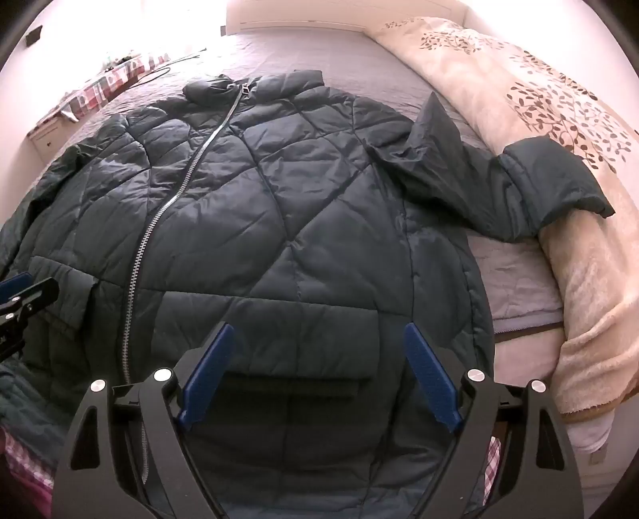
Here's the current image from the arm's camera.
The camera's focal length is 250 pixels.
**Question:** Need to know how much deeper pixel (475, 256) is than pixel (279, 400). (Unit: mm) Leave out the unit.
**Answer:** 75

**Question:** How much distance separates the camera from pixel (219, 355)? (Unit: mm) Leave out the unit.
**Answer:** 92

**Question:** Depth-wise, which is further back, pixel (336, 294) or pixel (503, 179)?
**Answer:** pixel (503, 179)

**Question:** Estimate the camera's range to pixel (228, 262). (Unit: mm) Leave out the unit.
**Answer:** 157

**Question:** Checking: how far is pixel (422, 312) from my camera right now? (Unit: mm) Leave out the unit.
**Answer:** 158

